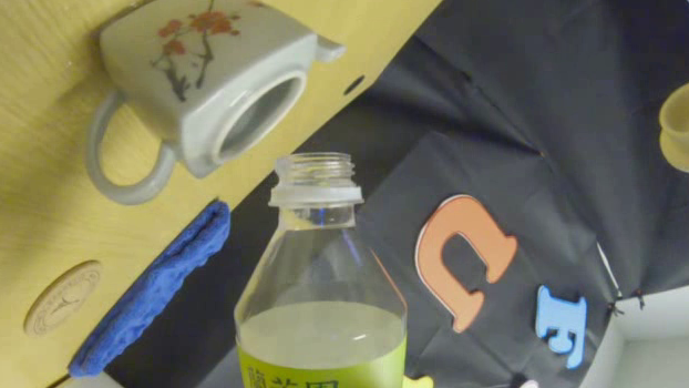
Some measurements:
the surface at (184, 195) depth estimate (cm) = 36
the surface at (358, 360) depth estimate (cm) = 9
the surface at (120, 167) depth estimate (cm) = 19
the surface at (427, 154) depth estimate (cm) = 88
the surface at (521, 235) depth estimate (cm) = 96
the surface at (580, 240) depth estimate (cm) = 107
